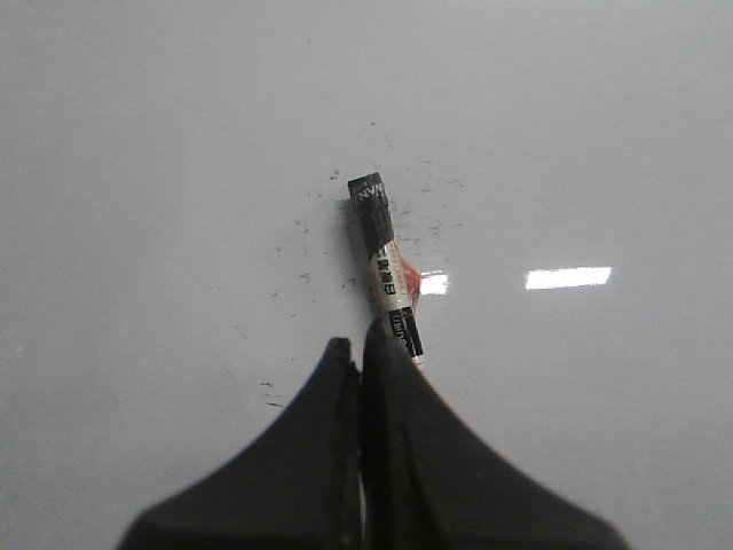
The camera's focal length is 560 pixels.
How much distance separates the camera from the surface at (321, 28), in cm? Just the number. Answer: 36.9
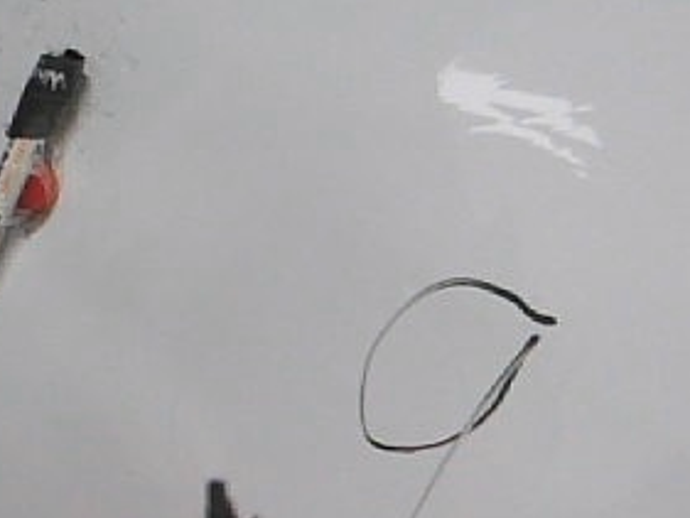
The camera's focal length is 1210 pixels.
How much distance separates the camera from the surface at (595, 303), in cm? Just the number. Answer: 41.6
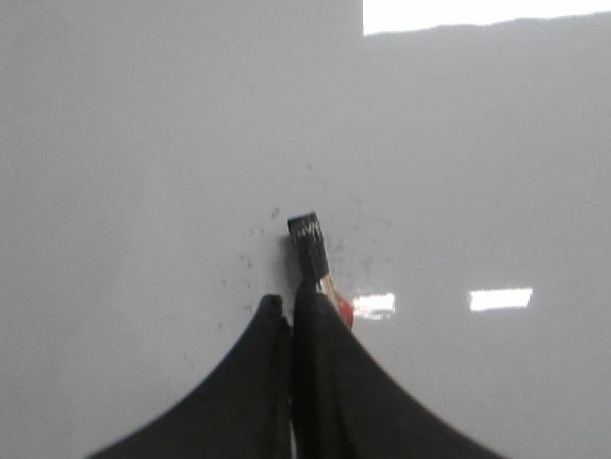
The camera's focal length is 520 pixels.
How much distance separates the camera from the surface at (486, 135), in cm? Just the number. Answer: 37.9
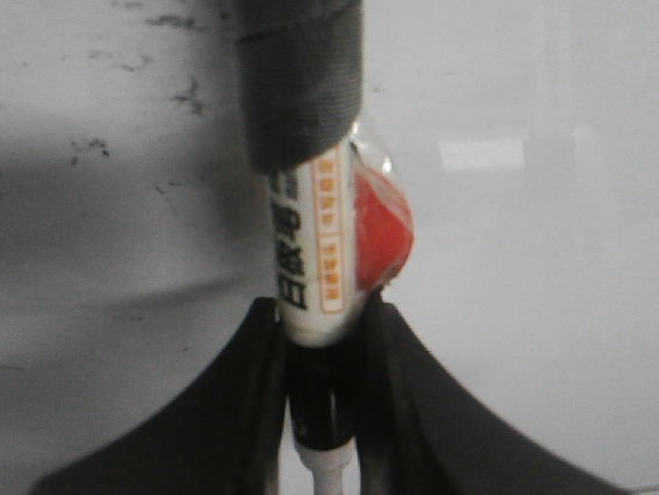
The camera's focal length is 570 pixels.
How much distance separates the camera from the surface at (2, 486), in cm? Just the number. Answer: 22.6
